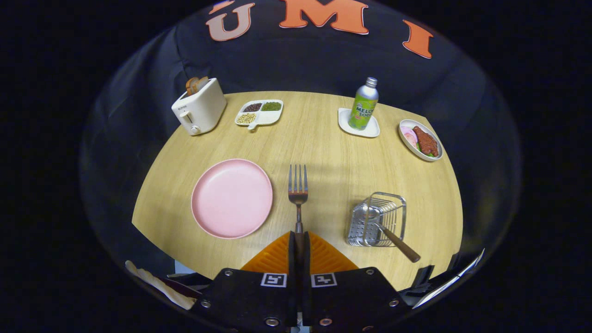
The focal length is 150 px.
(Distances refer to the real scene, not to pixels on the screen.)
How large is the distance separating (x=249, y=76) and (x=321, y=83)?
0.382 meters

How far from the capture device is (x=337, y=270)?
7.5 cm

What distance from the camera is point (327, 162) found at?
1.236 ft

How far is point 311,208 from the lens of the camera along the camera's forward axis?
31.2 centimetres

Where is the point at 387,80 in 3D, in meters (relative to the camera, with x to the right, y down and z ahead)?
(0.400, -0.485, 0.478)

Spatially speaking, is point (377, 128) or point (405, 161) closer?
point (405, 161)

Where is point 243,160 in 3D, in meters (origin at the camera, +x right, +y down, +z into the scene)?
(-0.137, -0.035, 0.351)

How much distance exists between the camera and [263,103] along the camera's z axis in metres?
0.505

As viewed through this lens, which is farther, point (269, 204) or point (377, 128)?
point (377, 128)

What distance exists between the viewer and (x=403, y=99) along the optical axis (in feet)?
1.759

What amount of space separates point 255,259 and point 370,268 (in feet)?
0.254

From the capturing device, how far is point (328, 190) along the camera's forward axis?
1.094ft

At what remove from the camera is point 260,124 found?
44.3cm

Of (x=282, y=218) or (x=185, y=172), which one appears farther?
(x=185, y=172)

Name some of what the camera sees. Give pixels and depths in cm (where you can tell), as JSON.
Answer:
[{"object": "fork", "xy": [299, 189]}, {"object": "desk", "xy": [323, 147], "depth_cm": 40.3}, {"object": "spoon", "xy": [394, 239], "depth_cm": 16.9}, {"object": "pink plate", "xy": [232, 198], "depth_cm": 31.9}, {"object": "wire cutlery holder", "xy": [378, 218]}]

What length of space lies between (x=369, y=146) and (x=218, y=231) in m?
0.461

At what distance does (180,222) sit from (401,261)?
54.0cm

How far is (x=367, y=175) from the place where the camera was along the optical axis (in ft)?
1.146
